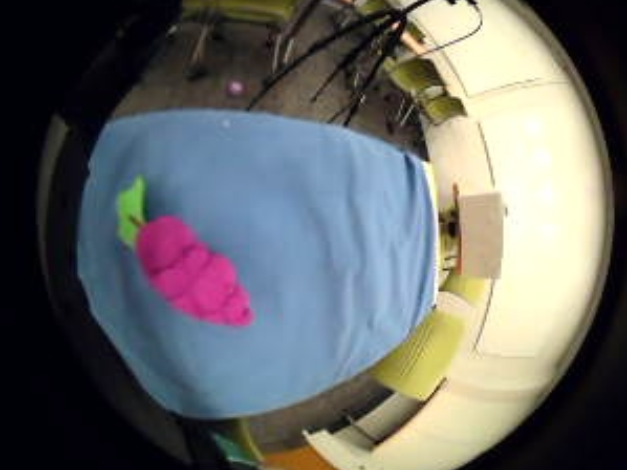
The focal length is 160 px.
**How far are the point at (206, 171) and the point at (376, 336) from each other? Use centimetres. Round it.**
37 centimeters

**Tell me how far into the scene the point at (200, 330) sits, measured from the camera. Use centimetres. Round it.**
13 centimeters

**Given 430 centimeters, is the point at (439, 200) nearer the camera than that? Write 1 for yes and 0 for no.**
1

